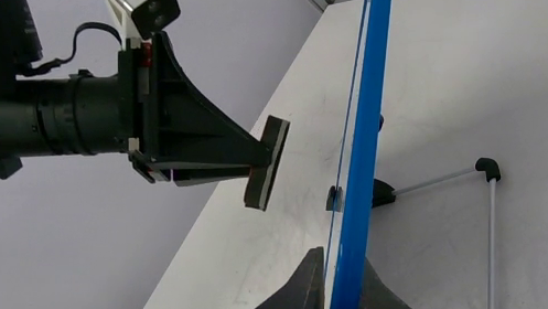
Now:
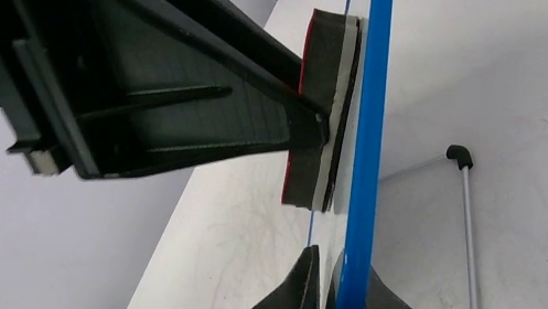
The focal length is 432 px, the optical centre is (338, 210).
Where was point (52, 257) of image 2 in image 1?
[85, 241]
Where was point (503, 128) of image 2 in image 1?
[542, 142]
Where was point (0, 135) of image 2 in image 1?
hidden
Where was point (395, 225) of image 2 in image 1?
[426, 230]
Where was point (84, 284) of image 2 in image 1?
[111, 270]
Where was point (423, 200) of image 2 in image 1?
[457, 207]
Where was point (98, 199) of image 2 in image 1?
[134, 189]
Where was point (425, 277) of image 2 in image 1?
[454, 281]
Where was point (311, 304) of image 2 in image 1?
on the gripper
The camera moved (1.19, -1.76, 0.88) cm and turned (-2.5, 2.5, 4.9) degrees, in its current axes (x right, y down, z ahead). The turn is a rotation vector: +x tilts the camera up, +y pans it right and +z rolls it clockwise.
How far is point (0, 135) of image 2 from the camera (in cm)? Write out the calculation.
Same point in image 1: hidden, so can't triangulate
Depth: about 58.8 cm
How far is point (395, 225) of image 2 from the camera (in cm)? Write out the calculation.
Same point in image 1: (426, 230)
Lens distortion: small
Corrected for the turn = (426, 230) rotated by (2.5, -2.5, -4.9) degrees = (407, 204)
Shift in y = 204 - 225 = -21 px
Pixels from centre = 204 - 210 = -6 px
Depth = (focal length * move down - pixels from centre * move ahead) / shift = (432 * (-1.76) - (-6) * 0.88) / (-21) = (-760.32 - (-5.28)) / (-21) = -755.04 / (-21) = 36.0 cm
